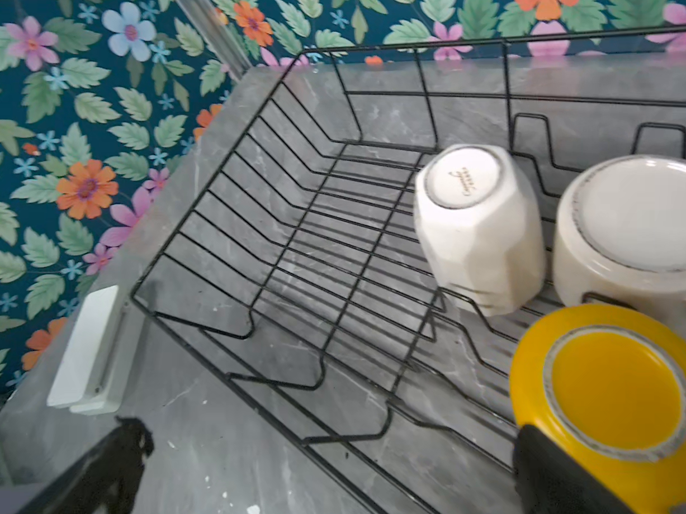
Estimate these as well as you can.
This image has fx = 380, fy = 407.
Measured from the plain white mug seen at (473,209), is the yellow mug seen at (611,384) up or down in the camera frame?
A. down B. up

A. down

to avoid bumping into the plain white mug seen at (473,209), should the gripper go left or right?
A. right B. left

B. left

Horizontal direction for moving the dish rack seen at (321,320) to the yellow mug seen at (611,384)? (left/right)
A. right B. left

A. right

Considering only the image's vertical axis, to reach the dish rack seen at (321,320), which way does the plain white mug seen at (473,209) need to move?
A. down B. up

A. down

Imagine the robot picked up the dish rack seen at (321,320) and placed it at the yellow mug seen at (611,384). Would it have moved the object closer to the camera or farther from the camera?
A. farther B. closer

B. closer

If the robot picked up the dish rack seen at (321,320) and set it down at the plain white mug seen at (473,209), would the object move farther from the camera or closer to the camera?
A. closer B. farther

A. closer

